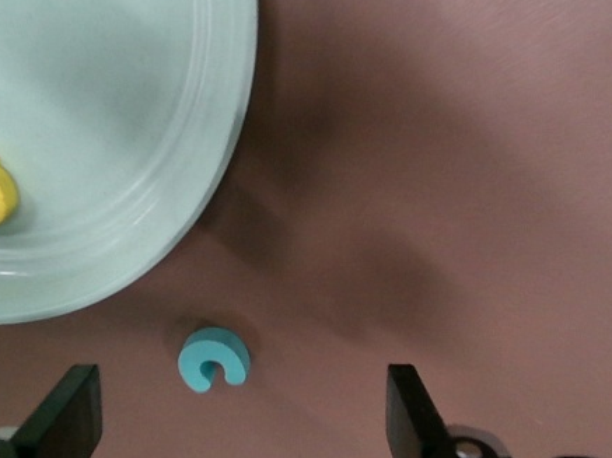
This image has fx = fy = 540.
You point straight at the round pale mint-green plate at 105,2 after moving 3.9 cm left and 11.2 cm up.
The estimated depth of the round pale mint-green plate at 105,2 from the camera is 15.5 cm.
